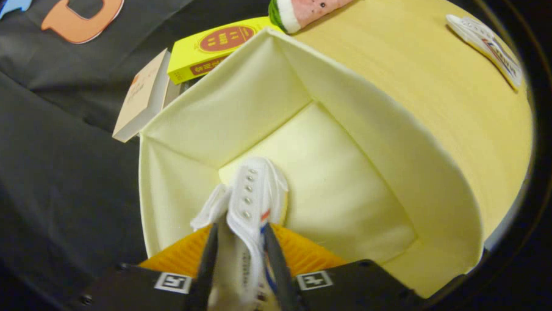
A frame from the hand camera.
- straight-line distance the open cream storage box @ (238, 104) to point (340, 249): 9 inches.
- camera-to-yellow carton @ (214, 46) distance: 14 inches.
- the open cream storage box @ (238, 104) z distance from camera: 8 inches.
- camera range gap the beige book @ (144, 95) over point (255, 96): 6 inches.
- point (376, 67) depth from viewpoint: 11 inches.
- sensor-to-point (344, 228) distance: 8 inches.
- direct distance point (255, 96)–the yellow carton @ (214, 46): 10 inches.
